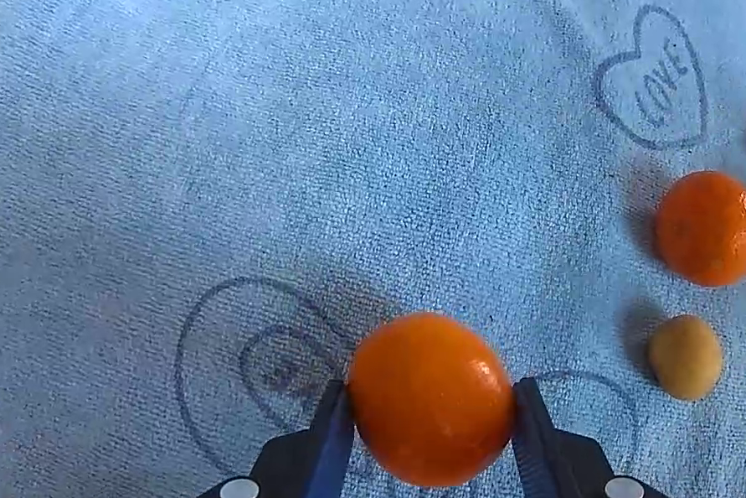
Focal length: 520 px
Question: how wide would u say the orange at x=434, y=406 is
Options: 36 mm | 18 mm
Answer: 36 mm

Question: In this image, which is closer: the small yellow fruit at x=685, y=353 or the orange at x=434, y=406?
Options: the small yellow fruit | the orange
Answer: the orange

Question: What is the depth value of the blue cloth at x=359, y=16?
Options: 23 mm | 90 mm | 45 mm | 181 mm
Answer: 181 mm

